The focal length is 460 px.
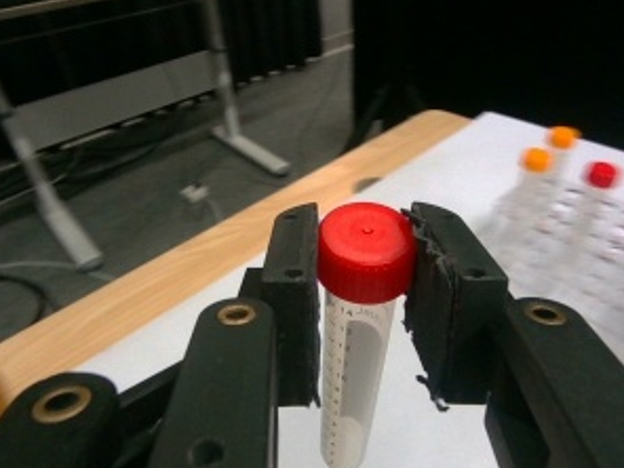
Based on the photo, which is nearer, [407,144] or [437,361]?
[437,361]

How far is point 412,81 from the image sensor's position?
5.096 feet

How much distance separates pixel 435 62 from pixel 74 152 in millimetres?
1427

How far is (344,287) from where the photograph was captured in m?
0.093

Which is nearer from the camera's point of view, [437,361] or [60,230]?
[437,361]

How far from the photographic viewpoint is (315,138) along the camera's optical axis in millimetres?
1922

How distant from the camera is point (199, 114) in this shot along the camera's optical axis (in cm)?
215.0

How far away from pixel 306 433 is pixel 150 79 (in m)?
1.546

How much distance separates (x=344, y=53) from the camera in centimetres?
272.2

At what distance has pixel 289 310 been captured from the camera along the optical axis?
0.076 metres

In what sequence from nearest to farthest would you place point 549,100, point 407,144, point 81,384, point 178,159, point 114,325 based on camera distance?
point 81,384
point 114,325
point 407,144
point 549,100
point 178,159

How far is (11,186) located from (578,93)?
1.876m

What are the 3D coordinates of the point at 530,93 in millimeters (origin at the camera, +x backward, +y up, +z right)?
(-1133, 354, 550)

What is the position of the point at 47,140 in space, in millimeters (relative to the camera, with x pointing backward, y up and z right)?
(-1480, 304, -857)

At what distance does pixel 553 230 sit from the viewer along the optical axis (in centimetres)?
35.5

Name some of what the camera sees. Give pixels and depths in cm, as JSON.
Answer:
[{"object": "red-capped tube", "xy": [359, 323], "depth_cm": 9.8}]

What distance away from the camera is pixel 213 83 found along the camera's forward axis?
1752 mm

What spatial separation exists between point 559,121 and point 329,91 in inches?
54.84
